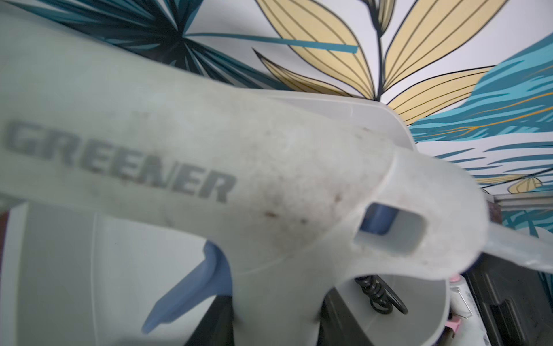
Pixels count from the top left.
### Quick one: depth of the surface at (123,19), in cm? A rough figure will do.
24

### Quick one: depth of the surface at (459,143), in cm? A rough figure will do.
37

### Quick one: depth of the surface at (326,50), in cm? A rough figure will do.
24

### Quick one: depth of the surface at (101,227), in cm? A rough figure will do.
21

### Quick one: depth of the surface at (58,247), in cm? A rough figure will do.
17

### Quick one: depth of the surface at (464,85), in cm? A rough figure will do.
25

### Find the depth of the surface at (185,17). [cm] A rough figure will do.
23

